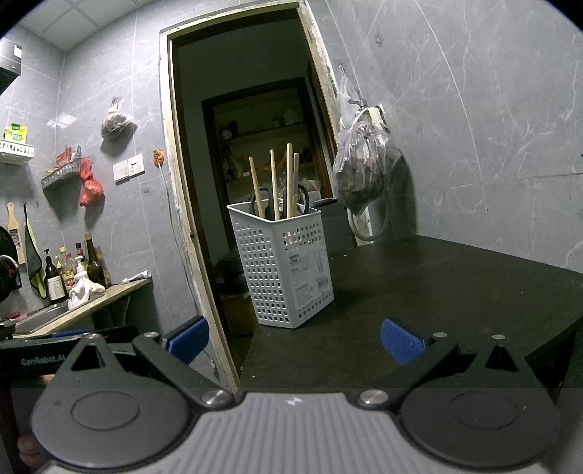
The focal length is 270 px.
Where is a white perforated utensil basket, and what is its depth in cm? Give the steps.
Position in the image: (284, 257)
Edges: (275, 220), (292, 328)
Span in the image = sqrt((292 - 275)^2 + (328 - 220)^2) = 109 px
Physical span: about 14.0 cm
Depth = focal length * physical span / span in the image = 270 * 14.0 / 109 = 34.7 cm
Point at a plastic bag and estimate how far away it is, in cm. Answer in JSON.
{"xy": [116, 120], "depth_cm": 92.4}
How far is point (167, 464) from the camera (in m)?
0.03
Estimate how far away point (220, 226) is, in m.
2.30
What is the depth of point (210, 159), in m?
2.23
